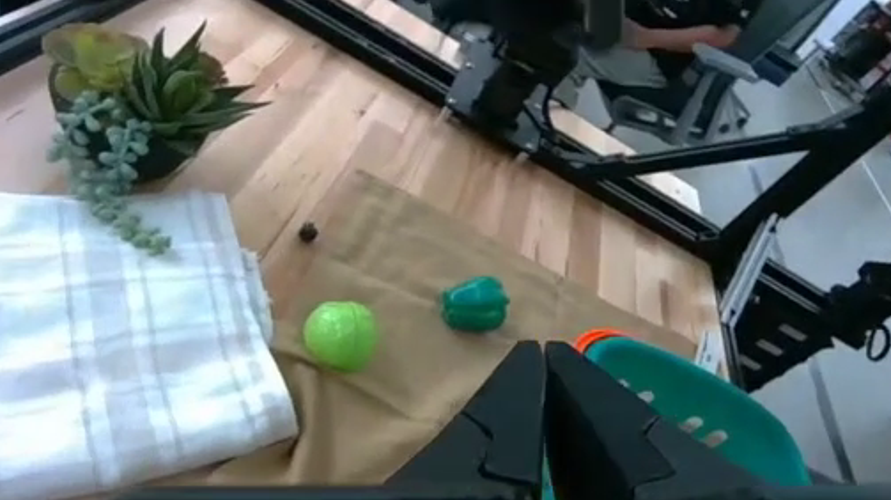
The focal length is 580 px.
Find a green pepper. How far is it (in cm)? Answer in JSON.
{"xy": [473, 302], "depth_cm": 48.1}
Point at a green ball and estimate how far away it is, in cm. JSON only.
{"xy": [340, 327], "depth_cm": 39.5}
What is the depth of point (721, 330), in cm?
71.5
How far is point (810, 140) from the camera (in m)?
0.66
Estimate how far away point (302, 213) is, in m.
0.49
